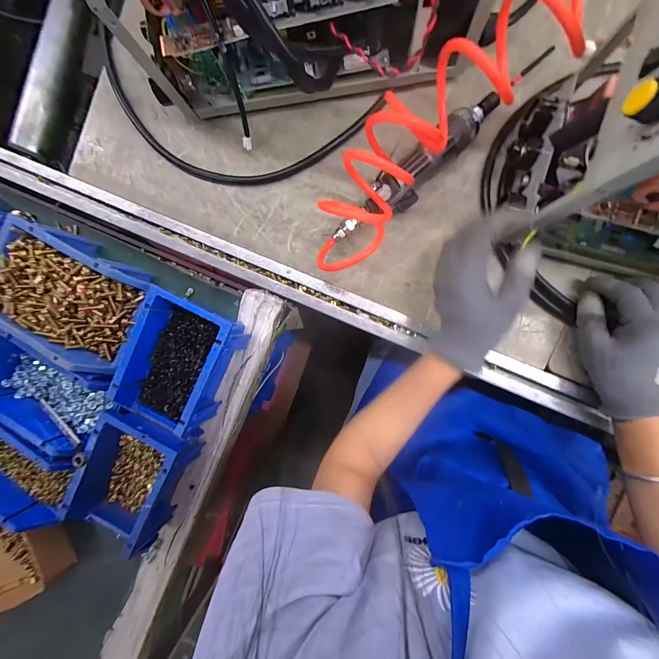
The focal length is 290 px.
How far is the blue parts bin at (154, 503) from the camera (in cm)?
35.8
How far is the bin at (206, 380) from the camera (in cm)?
34.4
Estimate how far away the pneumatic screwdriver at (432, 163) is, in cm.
34.5
